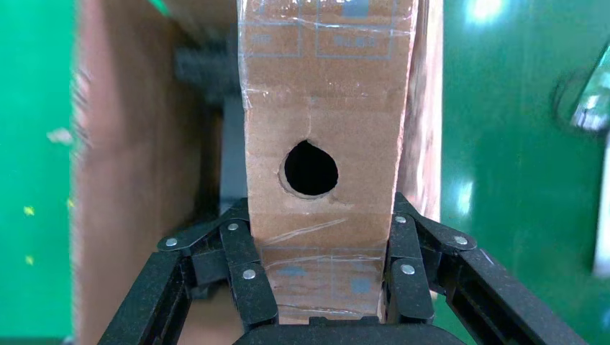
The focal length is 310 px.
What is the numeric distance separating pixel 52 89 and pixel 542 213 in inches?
29.00

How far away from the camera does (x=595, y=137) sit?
0.46 metres

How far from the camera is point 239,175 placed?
1.642ft

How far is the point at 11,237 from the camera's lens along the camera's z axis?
0.46m

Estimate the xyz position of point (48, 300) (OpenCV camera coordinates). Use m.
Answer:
(-0.395, 0.191, 0.474)

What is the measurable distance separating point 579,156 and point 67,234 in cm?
77.1

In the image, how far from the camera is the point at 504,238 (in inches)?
18.93

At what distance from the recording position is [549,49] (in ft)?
1.45

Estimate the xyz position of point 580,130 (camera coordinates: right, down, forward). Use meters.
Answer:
(0.404, -0.067, 0.459)

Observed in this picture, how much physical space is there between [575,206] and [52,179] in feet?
2.56

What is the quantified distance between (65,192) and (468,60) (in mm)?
610

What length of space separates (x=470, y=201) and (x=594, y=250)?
220 millimetres

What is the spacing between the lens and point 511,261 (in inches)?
19.17

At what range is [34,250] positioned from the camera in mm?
463

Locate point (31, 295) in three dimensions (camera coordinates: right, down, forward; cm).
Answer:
(-41.9, 18.2, 47.2)

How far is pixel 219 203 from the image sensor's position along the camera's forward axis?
0.50m

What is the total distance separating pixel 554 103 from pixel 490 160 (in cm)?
12.2

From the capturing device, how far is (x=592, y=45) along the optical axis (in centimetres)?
44.1
